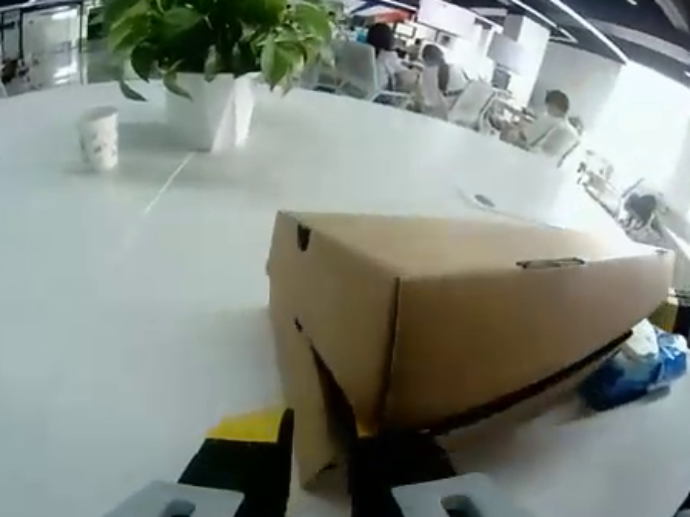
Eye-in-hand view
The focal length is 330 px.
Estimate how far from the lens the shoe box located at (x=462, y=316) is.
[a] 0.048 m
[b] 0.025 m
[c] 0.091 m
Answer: [c] 0.091 m
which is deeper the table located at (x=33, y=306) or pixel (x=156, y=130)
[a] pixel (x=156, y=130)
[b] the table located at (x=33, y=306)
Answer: [a] pixel (x=156, y=130)
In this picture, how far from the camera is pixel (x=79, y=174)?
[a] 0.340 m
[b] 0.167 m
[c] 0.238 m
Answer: [a] 0.340 m
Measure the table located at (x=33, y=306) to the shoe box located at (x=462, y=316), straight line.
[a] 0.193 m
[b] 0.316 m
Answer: [b] 0.316 m
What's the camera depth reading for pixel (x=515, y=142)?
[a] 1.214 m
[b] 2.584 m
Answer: [b] 2.584 m
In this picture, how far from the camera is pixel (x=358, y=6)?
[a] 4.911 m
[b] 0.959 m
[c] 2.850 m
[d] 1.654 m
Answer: [a] 4.911 m
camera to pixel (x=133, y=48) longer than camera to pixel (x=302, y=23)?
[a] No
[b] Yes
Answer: [a] No
